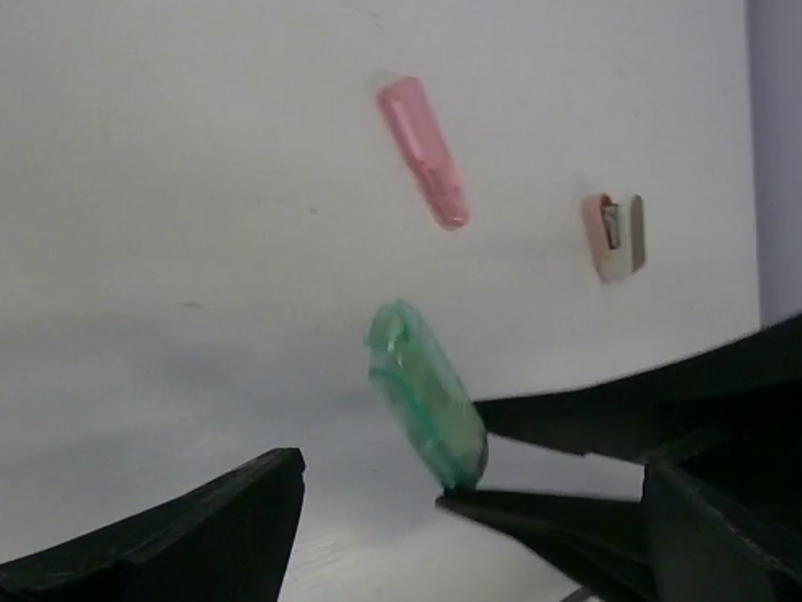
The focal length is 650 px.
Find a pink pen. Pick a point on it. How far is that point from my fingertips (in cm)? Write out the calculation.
Where the fingertips would meet: at (467, 468), depth ≈ 14.9 cm
Pink pen: at (404, 102), depth ≈ 34.4 cm
Ahead = object depth - fingertip depth = 34.4 - 14.9 = 19.5 cm
Right of the fingertips ≈ -4.2 cm
Down from the fingertips ≈ -17.4 cm
Distance = √(ahead² + right² + down²) = √(19.5² + (-4.2)² + (-17.4)²) = 26.5 cm
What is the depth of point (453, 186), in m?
0.373
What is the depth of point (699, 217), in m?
0.636
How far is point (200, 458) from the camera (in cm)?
27.8
